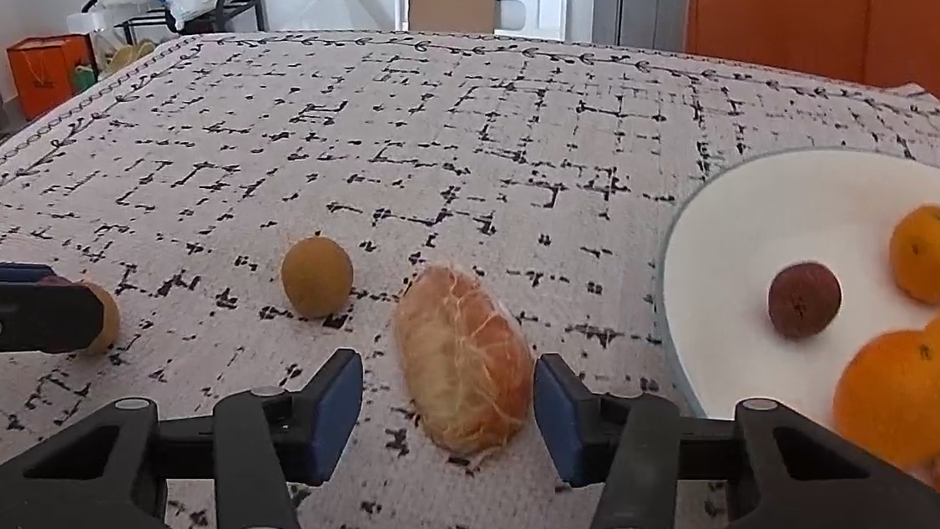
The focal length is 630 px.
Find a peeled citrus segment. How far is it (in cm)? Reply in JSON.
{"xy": [464, 370], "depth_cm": 17.2}
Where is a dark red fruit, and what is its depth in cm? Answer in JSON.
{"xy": [804, 299], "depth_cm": 17.4}
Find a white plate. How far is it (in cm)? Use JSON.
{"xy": [721, 216], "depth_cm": 19.7}
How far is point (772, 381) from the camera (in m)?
0.167
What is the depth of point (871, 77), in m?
0.588
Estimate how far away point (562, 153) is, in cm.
29.5
